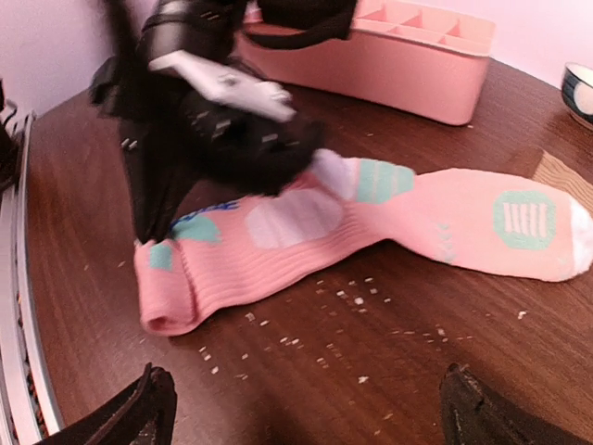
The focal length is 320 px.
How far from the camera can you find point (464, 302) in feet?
0.527

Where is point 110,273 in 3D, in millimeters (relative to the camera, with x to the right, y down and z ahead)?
(-135, 37, 192)

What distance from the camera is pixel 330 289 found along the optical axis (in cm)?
17.6

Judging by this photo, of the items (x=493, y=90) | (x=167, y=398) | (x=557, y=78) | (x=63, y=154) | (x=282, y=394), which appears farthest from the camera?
(x=557, y=78)

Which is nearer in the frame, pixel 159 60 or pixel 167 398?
pixel 167 398

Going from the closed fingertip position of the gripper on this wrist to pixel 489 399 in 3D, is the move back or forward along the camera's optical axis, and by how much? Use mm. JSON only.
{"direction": "back", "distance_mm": 29}

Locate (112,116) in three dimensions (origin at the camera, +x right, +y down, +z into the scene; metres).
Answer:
(-0.090, -0.050, 0.126)

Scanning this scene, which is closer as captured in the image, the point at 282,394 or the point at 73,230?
the point at 282,394

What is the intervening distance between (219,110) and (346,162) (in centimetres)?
14.2

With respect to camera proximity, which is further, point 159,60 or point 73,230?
point 73,230

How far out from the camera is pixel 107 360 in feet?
0.490

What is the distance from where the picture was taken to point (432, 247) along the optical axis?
0.180 metres

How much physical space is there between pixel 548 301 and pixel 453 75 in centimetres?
20.2

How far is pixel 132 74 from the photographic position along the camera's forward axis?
0.125m

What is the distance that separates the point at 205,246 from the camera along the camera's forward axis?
0.186 metres

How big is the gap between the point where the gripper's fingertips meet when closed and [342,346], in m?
0.064

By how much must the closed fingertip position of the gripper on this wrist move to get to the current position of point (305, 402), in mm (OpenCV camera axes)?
(0, 33, 42)

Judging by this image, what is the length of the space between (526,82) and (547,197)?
0.340 metres

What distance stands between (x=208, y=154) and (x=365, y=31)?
24.0 centimetres

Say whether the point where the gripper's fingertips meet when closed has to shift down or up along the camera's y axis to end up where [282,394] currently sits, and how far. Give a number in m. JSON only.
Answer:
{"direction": "down", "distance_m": 0.030}

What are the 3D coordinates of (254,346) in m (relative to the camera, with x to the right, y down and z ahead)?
(-0.025, 0.066, 0.156)

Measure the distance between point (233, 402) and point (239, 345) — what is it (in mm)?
32

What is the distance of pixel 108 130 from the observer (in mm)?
341

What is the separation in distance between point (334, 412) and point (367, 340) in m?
0.041

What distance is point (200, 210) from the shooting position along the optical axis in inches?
8.16

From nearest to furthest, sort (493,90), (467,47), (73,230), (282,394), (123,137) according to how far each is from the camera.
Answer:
(282,394) → (123,137) → (73,230) → (467,47) → (493,90)

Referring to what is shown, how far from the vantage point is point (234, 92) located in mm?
98
